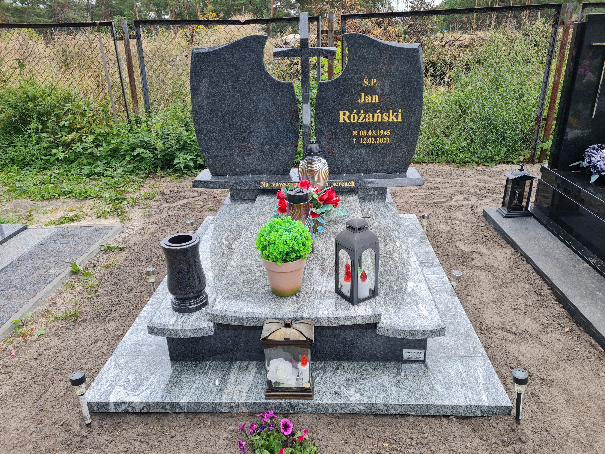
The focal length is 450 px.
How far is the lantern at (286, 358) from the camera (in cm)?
192.5
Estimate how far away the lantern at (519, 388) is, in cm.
180.1
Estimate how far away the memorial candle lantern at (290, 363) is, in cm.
192.5
